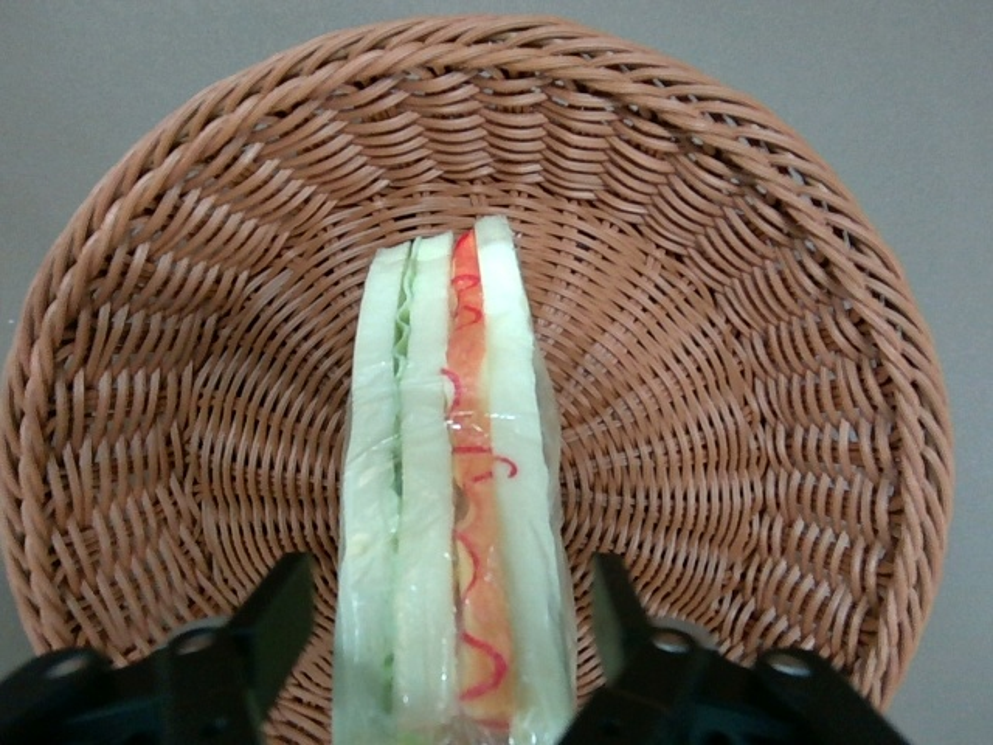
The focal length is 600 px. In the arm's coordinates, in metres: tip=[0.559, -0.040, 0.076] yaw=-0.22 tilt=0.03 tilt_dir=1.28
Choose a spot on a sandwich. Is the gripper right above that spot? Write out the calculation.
Sandwich: pixel (452, 497)
Going straight down, the gripper lands at: (456, 573)
Error right in the image: about 0.001 m
Error up in the image: about 0.029 m
Image right, in the arm's axes = (cos(yaw), sin(yaw)) = (cos(-0.22), sin(-0.22)) = (0.976, -0.218)
Image up, in the arm's axes = (-sin(yaw), cos(yaw)) = (0.218, 0.976)
Move = error right * image right + error up * image up = 0.001 * (0.976, -0.218) + 0.029 * (0.218, 0.976) = (0.007, 0.028) m
Goal = tip + move = (0.559, -0.040) + (0.007, 0.028) = (0.566, -0.012) m
Distance to move = sqrt(0.007^2 + 0.028^2) = 0.029 m
Lined up (within 0.02 m)? 0.029 >= 0.02, so no
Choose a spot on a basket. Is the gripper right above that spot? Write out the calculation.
Basket: pixel (745, 309)
Going straight down, the gripper lands at: (456, 573)
Error right in the image: about 0.098 m
Error up in the image: about 0.069 m
Image right, in the arm's axes = (cos(yaw), sin(yaw)) = (cos(-0.22), sin(-0.22)) = (0.976, -0.218)
Image up, in the arm's axes = (-sin(yaw), cos(yaw)) = (0.218, 0.976)
Move = error right * image right + error up * image up = 0.098 * (0.976, -0.218) + 0.069 * (0.218, 0.976) = (0.111, 0.046) m
Goal = tip + move = (0.559, -0.040) + (0.111, 0.046) = (0.670, 0.006) m
Distance to move = sqrt(0.111^2 + 0.046^2) = 0.120 m
Lined up (within 0.02 m)? 0.120 >= 0.02, so no
